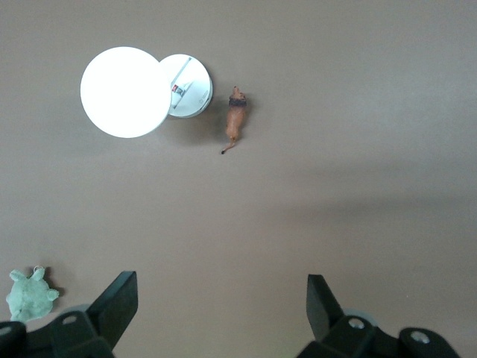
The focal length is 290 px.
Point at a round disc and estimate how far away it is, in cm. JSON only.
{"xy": [123, 91], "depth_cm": 37.6}
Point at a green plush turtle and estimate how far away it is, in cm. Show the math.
Pixel: (30, 294)
Edges: (27, 275), (37, 319)
Span in the image = √((37 - 27)² + (319 - 275)²) = 45 px
Actual span ≈ 9.8 cm
Depth = focal length · actual span / span in the image = 290 · 9.8 / 45 = 63.2 cm
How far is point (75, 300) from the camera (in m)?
0.659
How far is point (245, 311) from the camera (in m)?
0.651
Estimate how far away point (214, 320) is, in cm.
65.6
